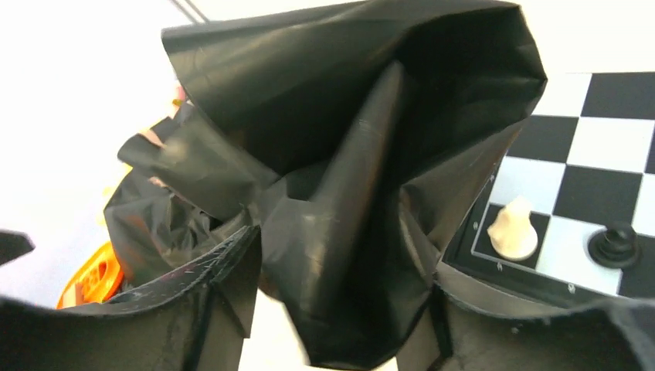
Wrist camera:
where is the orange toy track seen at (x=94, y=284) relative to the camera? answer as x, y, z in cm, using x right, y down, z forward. (-30.8, 12.7, 43.6)
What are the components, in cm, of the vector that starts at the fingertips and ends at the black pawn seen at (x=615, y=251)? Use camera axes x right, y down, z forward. (14.9, 1.2, 1.7)
